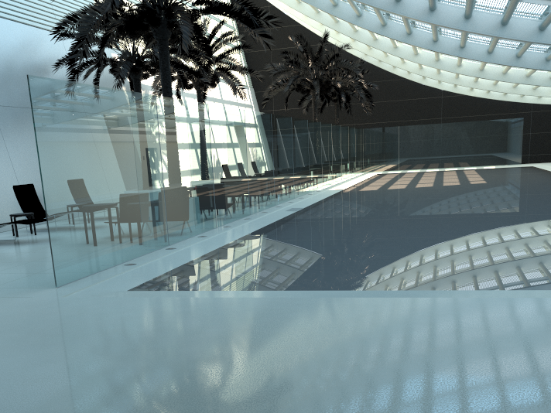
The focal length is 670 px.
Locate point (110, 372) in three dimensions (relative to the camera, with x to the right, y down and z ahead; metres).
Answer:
(-1.27, 1.26, 5.00)

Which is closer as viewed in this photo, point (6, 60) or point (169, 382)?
point (169, 382)

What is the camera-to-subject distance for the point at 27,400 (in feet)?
14.6

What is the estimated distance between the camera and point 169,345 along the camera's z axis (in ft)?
18.7

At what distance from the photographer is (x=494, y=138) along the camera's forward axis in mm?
42118

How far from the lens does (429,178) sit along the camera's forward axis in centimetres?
3329

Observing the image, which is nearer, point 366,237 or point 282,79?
point 366,237

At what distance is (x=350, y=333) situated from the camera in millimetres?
5818

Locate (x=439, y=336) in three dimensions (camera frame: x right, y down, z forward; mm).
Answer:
(1372, 1076, 5615)

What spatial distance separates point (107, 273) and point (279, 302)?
359 centimetres

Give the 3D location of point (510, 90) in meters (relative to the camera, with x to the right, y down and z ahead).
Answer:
(11.87, -5.69, 36.74)

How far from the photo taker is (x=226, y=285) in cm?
858

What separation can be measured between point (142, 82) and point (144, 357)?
24.6 m

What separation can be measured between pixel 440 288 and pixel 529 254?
2.67 meters

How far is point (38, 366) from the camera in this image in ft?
17.2

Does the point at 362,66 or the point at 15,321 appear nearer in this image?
the point at 15,321

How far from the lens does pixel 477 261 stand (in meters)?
9.49

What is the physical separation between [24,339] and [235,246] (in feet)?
21.2

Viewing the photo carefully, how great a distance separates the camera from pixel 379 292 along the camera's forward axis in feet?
25.1

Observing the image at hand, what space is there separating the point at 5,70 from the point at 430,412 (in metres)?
18.5

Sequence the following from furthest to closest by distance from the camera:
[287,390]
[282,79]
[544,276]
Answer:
1. [282,79]
2. [544,276]
3. [287,390]

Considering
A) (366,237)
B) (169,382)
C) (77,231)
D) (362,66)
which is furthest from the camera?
(362,66)

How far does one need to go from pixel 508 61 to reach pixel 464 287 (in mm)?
19269
